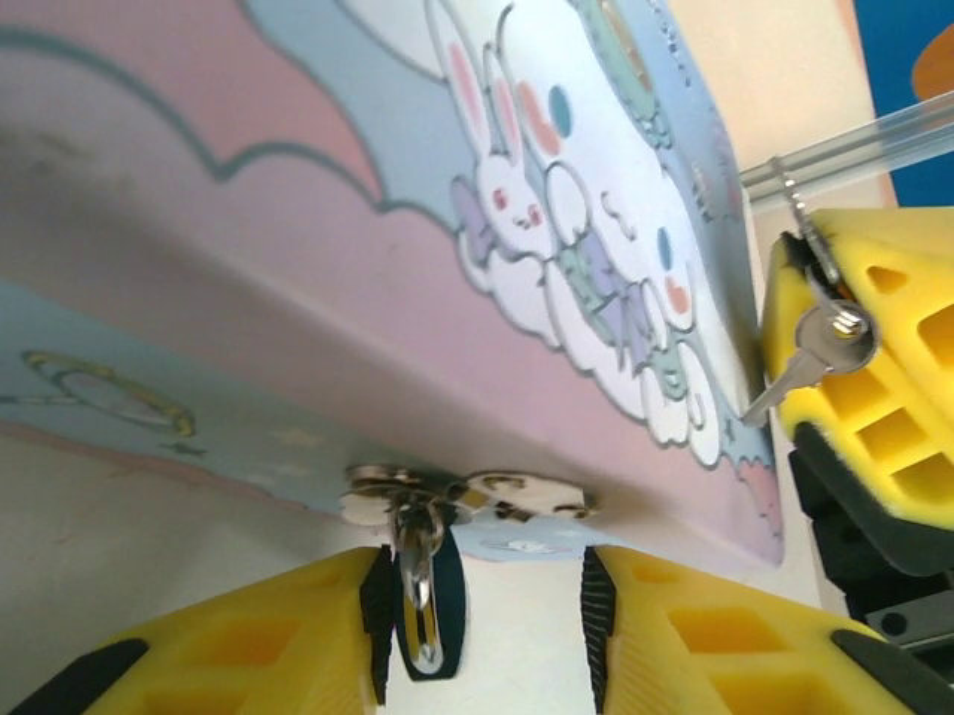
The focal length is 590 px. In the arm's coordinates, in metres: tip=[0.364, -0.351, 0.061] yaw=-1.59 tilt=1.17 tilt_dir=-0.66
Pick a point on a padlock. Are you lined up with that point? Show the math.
Padlock: pixel (425, 604)
Spot straight below the gripper: (319, 578)
Offset right in the picture ≈ -0.016 m (measured parallel to the ground, though from here the point appears right of the landing spot)
Offset up in the picture ≈ -0.004 m
Picture right, in the arm's axes = (cos(yaw), sin(yaw)) = (cos(-1.59), sin(-1.59)) = (-0.019, -1.000)
Picture up, in the arm's axes = (-sin(yaw), cos(yaw)) = (1.000, -0.019)
Move = offset right * picture right + offset up * picture up = -0.016 * (-0.019, -1.000) + (-0.004) * (1.000, -0.019) = (-0.004, 0.016) m
New position = tip + move = (0.364, -0.351) + (-0.004, 0.016) = (0.360, -0.335) m
Distance to move = sqrt((-0.004)^2 + 0.016^2) = 0.016 m
Lined up (within 0.02 m)? 0.016 < 0.02, so yes
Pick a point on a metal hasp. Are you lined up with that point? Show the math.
Metal hasp: pixel (464, 496)
Spot straight below the gripper: (319, 578)
Offset right in the picture ≈ -0.018 m (measured parallel to the ground, though from here the point appears right of the landing spot)
Offset up in the picture ≈ 0.010 m
Picture right, in the arm's axes = (cos(yaw), sin(yaw)) = (cos(-1.59), sin(-1.59)) = (-0.019, -1.000)
Picture up, in the arm's axes = (-sin(yaw), cos(yaw)) = (1.000, -0.019)
Move = offset right * picture right + offset up * picture up = -0.018 * (-0.019, -1.000) + 0.010 * (1.000, -0.019) = (0.010, 0.018) m
New position = tip + move = (0.364, -0.351) + (0.010, 0.018) = (0.374, -0.333) m
Distance to move = sqrt(0.010^2 + 0.018^2) = 0.021 m
Lined up (within 0.02 m)? 0.021 >= 0.02, so no
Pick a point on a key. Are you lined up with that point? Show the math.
Key: pixel (805, 359)
Spot straight below the gripper: (319, 578)
Offset right in the picture ≈ 0.043 m
Offset up in the picture ≈ 0.039 m
Picture right, in the arm's axes = (cos(yaw), sin(yaw)) = (cos(-1.59), sin(-1.59)) = (-0.019, -1.000)
Picture up, in the arm's axes = (-sin(yaw), cos(yaw)) = (1.000, -0.019)
Move = offset right * picture right + offset up * picture up = 0.043 * (-0.019, -1.000) + 0.039 * (1.000, -0.019) = (0.038, -0.044) m
New position = tip + move = (0.364, -0.351) + (0.038, -0.044) = (0.402, -0.395) m
Distance to move = sqrt(0.038^2 + (-0.044)^2) = 0.058 m
Lined up (within 0.02 m)? 0.058 >= 0.02, so no
